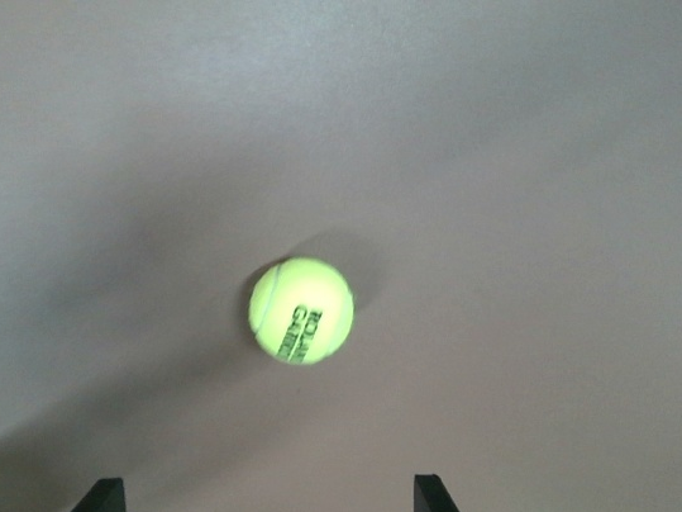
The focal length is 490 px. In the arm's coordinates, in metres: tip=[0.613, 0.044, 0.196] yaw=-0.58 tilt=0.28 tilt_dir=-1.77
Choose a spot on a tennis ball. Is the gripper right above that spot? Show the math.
Tennis ball: at (301, 304)
Where the gripper would land: (256, 308)
Gap right in the image ≈ 0.027 m
Gap up in the image ≈ 0.007 m
Image right, in the arm's axes = (cos(yaw), sin(yaw)) = (cos(-0.58), sin(-0.58)) = (0.836, -0.548)
Image up, in the arm's axes = (-sin(yaw), cos(yaw)) = (0.548, 0.836)
Move = gap right · image right + gap up · image up = 0.027 · (0.836, -0.548) + 0.007 · (0.548, 0.836) = (0.026, -0.009) m
Target = tip + move = (0.613, 0.044) + (0.026, -0.009) = (0.639, 0.035) m
Distance to move = √(0.026² + (-0.009)²) = 0.028 m
Lined up (within 0.02 m)? 0.028 ≥ 0.02, so no
